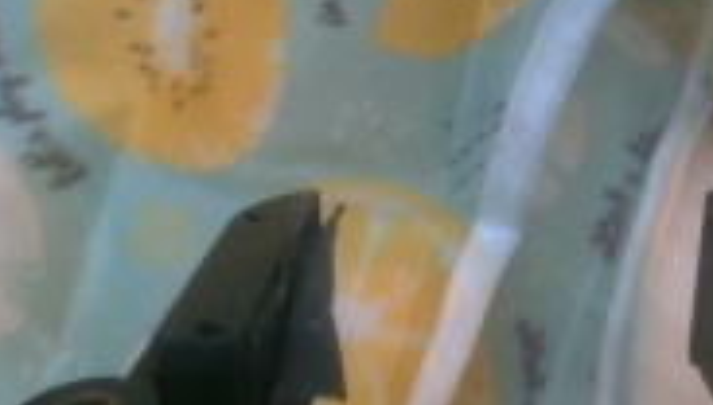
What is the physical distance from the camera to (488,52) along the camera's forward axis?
0.166 meters

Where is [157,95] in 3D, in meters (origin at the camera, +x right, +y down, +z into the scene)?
(-0.039, -0.021, 0.173)

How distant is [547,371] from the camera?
15.5cm

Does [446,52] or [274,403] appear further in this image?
[446,52]

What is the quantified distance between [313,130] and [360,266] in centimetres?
2.9

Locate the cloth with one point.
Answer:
[5, 21]

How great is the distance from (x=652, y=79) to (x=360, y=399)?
0.083 m

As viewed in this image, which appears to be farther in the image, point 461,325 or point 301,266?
point 461,325

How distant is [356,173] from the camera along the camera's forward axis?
16.6cm

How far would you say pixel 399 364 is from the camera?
0.157 metres

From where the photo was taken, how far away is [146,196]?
17.1 cm

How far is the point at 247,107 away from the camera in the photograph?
0.559ft

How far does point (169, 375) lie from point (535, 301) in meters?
0.100

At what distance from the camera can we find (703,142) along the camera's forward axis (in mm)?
159

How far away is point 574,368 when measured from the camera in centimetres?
15.5

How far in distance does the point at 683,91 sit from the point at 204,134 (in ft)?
0.311

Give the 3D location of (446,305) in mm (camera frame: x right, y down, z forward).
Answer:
(17, 19, 158)
